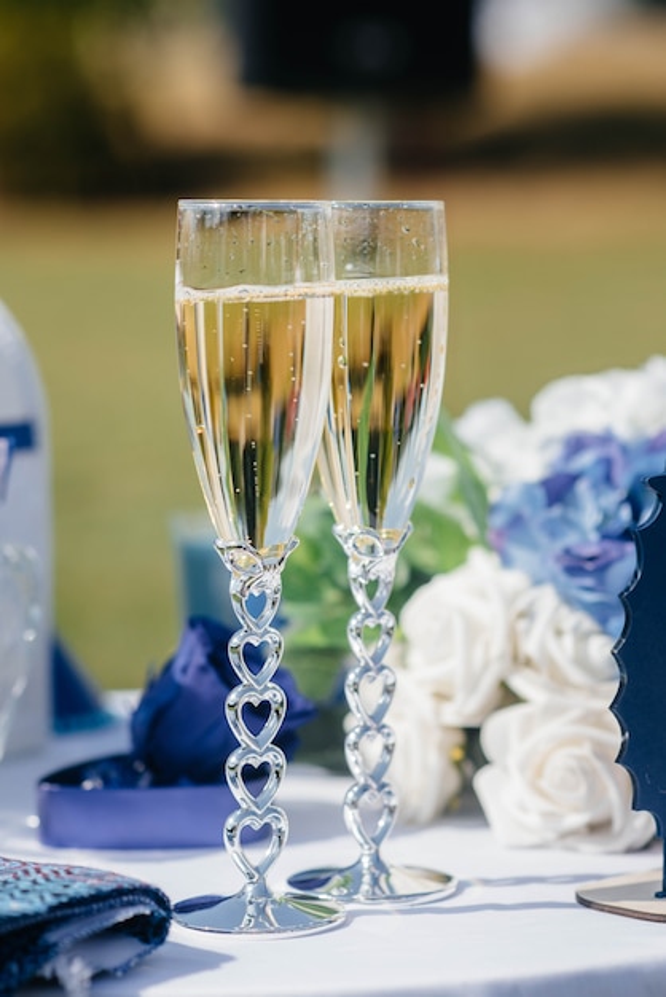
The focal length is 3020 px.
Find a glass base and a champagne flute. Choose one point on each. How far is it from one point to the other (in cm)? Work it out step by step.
Glass base: pixel (260, 913), depth: about 105.2 cm
Champagne flute: pixel (257, 492), depth: about 105.0 cm
Gap in the image plane: about 14.6 cm
Depth gap = 105.2 - 105.0 = 0.2 cm
Total distance = sqrt(gap in the image plane^2 + depth gap^2) = sqrt(14.6^2 + 0.2^2) = 14.6 cm
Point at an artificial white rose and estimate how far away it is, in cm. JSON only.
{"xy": [558, 779], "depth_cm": 114.4}
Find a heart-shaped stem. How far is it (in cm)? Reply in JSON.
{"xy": [257, 695], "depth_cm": 106.8}
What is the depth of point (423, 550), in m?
1.282
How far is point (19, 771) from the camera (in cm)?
128.3
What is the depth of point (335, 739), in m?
1.283
